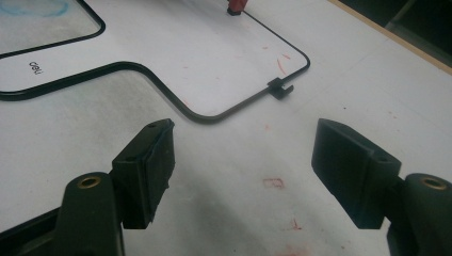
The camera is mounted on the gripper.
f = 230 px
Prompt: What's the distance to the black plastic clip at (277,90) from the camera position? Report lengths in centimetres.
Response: 20.3cm

